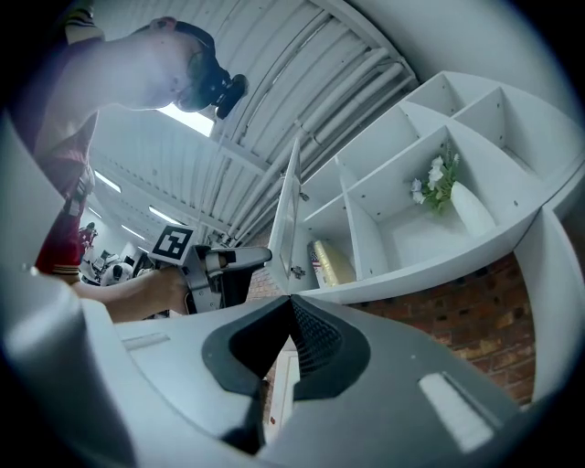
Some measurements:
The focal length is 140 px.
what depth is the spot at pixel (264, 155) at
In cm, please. 169 cm
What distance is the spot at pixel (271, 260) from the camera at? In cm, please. 24 cm
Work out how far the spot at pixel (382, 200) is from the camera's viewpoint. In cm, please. 47 cm
